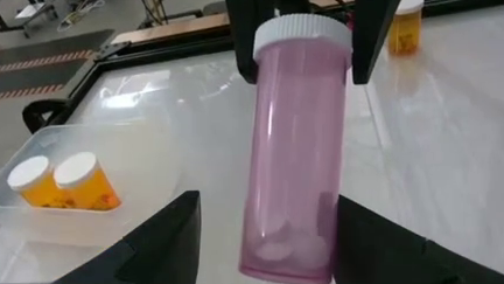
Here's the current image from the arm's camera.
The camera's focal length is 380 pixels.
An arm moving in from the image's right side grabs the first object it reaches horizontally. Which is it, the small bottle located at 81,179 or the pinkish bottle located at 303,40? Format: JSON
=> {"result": "the pinkish bottle"}
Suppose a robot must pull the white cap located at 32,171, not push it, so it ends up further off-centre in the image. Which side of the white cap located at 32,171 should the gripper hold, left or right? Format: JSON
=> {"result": "left"}
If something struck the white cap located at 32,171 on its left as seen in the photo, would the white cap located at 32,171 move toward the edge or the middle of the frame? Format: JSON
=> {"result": "the middle"}
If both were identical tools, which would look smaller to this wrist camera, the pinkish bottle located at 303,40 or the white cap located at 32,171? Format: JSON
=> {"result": "the white cap"}
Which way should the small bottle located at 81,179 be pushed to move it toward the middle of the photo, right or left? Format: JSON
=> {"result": "right"}
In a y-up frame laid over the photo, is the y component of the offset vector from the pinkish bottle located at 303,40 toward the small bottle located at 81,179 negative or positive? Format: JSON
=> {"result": "negative"}
